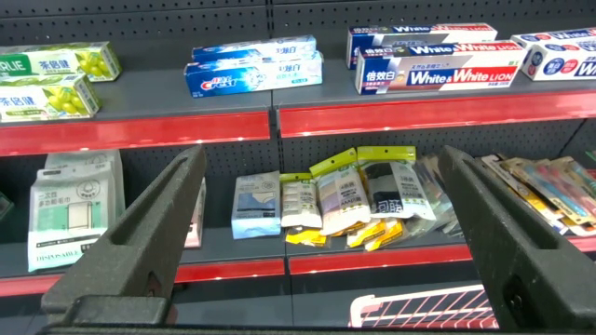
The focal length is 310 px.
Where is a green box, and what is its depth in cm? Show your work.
Location: (42, 98)
Opposite edges: (48, 75), (50, 119)
Apparent span = √((50 - 48)² + (119 - 75)²) = 44 px
Actual span ≈ 5.7 cm
Depth = focal length · actual span / apparent span = 310 · 5.7 / 44 = 40.2 cm
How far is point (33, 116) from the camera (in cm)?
41.3
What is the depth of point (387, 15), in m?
0.652
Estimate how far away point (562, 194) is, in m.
0.892
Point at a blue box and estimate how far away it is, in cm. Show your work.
Location: (222, 77)
Opposite edges: (186, 81), (321, 66)
Apparent span = √((321 - 186)² + (81 - 66)²) = 136 px
Actual span ≈ 19.5 cm
Depth = focal length · actual span / apparent span = 310 · 19.5 / 136 = 44.4 cm
